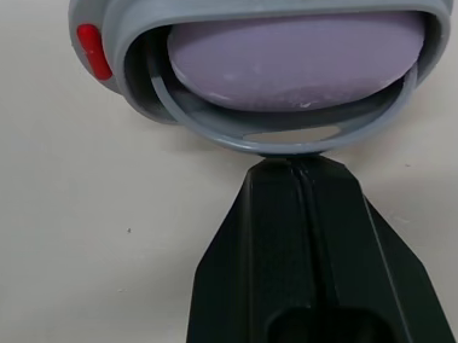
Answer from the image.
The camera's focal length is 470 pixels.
How far should the jaws open to grab the soap bar?
Around 1.6 centimeters across.
Determine the length of the soap bar.
It's about 4.2 centimeters long.
I want to know how far the thin grey lip is from the camera.
Around 8.6 centimeters.
What is the depth value of the soap bar?
7.8 centimeters from the camera.
